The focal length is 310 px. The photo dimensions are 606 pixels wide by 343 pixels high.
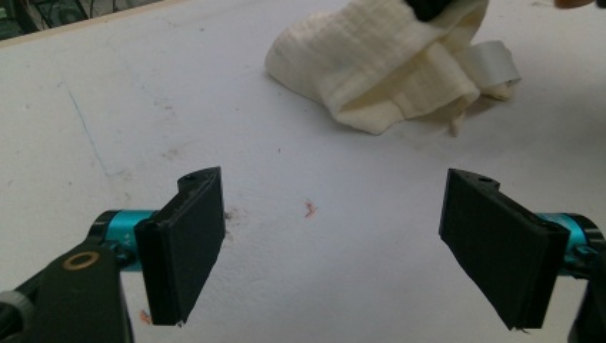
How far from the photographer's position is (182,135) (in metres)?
0.23

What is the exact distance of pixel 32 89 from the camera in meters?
0.28

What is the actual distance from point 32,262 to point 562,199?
1.014 ft

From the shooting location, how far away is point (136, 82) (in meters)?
0.28

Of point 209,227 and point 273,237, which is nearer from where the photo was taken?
point 209,227

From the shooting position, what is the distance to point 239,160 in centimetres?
21.4

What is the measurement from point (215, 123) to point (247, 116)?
0.03 m

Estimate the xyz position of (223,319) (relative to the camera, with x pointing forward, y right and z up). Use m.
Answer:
(0.147, -0.038, -0.070)

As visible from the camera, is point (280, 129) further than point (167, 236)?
Yes

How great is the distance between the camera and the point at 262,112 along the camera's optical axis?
249 mm

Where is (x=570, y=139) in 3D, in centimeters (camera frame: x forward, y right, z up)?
(22.4, 19.5, 2.4)

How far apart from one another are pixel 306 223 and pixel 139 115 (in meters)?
0.17

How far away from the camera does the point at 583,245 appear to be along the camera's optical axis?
0.07 meters

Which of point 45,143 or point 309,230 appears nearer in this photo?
point 309,230

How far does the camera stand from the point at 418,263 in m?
0.16

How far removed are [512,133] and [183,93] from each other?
0.869 feet

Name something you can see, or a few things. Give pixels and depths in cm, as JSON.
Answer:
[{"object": "pale grey tag", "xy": [492, 60], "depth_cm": 23.5}, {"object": "cloth", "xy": [379, 65], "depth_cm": 21.5}]

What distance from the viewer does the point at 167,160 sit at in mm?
215
